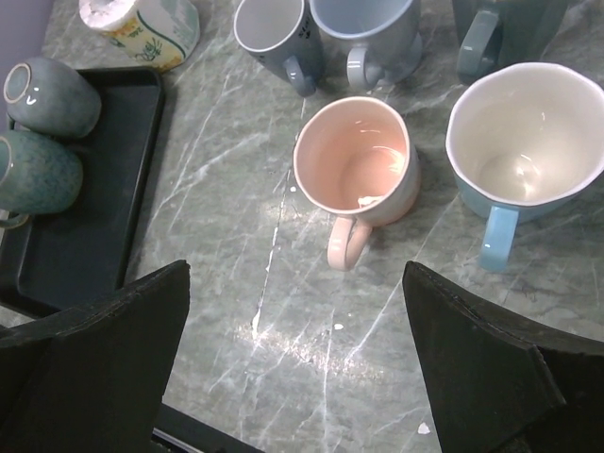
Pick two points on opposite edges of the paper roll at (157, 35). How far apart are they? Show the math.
True size ≈ 10.7 cm
Opposite edges: (103, 35), (198, 35)
Apparent size = 198 - 103 = 95 px
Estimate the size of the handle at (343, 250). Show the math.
True size ≈ 3.9 cm
Opposite edges: (336, 269), (355, 221)
Apparent size = sqrt((355 - 336)^2 + (269 - 221)^2) = 52 px
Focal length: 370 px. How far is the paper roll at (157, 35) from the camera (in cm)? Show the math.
Depth = focal length * true size / apparent size = 370 * 10.7 / 95 = 41.7 cm
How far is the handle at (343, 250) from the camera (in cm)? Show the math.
Depth = focal length * true size / apparent size = 370 * 3.9 / 52 = 27.8 cm
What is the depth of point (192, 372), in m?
0.397
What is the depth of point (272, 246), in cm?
38.1
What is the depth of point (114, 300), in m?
0.100
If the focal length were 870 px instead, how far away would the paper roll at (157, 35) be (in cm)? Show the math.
Depth = focal length * true size / apparent size = 870 * 10.7 / 95 = 98.0 cm
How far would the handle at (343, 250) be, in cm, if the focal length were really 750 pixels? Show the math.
Depth = focal length * true size / apparent size = 750 * 3.9 / 52 = 56.2 cm
